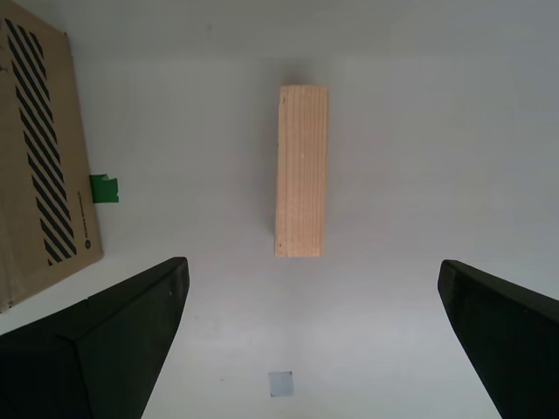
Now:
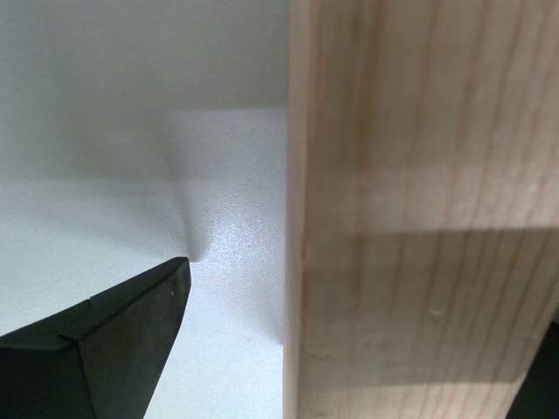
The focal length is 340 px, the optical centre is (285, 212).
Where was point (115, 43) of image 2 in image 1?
[228, 120]
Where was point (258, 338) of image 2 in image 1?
[265, 234]
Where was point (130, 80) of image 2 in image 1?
[230, 130]
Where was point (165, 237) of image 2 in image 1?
[233, 185]
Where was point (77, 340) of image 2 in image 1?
on the gripper
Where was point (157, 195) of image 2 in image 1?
[233, 168]
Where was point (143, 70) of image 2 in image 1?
[235, 127]
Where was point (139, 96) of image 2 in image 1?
[232, 135]
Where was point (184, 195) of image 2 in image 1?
[242, 168]
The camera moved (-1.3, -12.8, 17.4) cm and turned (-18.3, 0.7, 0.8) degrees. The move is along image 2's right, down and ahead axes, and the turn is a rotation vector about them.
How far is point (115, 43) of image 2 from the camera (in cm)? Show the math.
In image 1: (228, 120)
Lens distortion: small
Corrected for the turn = (228, 120) rotated by (18.3, -0.7, -0.8) degrees = (212, -12)
Disparity in x = 212 - 115 = 97 px
Pixels from centre = 212 - 285 = -73 px
Depth = (focal length · move right - pixels from centre · move ahead) / disparity = (340 · (-1.3) - (-73) · 17.4) / 97 = (-442 - (-1270.2)) / 97 = 828.2 / 97 = 8.5 cm
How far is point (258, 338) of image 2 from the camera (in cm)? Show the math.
In image 1: (265, 234)
Lens distortion: small
Corrected for the turn = (265, 234) rotated by (18.3, -0.7, -0.8) degrees = (260, 124)
Disparity in y = 124 - 338 = -214 px
Pixels from centre = 124 - 212 = -88 px
Depth = (focal length · move down - pixels from centre · move ahead) / disparity = (340 · (-12.8) - (-88) · 17.4) / (-214) = (-4352 - (-1531.2)) / (-214) = -2820.8 / (-214) = 13.2 cm
